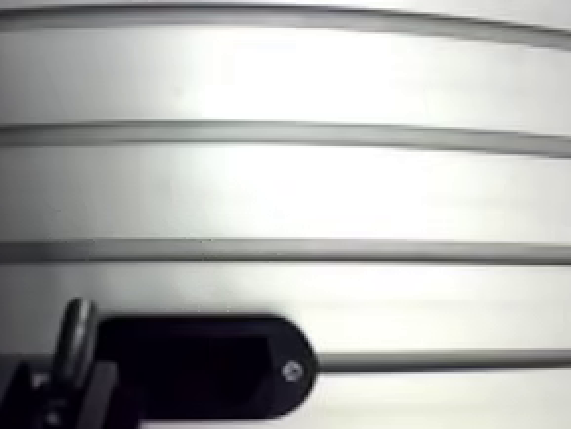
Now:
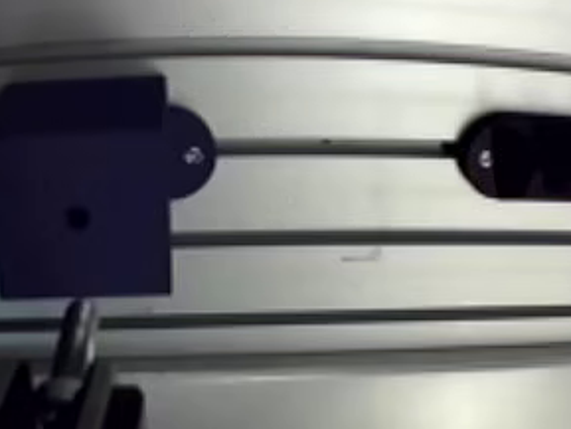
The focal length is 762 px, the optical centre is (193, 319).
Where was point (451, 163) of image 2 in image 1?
hidden
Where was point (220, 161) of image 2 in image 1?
out of view
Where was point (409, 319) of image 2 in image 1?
out of view
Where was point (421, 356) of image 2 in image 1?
out of view
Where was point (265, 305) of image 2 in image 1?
out of view
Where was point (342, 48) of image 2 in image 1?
out of view
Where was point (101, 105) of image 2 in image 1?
out of view
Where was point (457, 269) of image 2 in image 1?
out of view
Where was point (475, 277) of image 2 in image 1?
out of view
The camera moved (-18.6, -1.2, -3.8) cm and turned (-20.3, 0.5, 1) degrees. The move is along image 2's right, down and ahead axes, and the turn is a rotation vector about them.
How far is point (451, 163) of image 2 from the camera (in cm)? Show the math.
Same point in image 1: hidden, so can't triangulate
Depth ≈ 36.0 cm
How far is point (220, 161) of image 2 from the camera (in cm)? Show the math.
Same point in image 1: out of view, so can't triangulate
Depth ≈ 35.9 cm
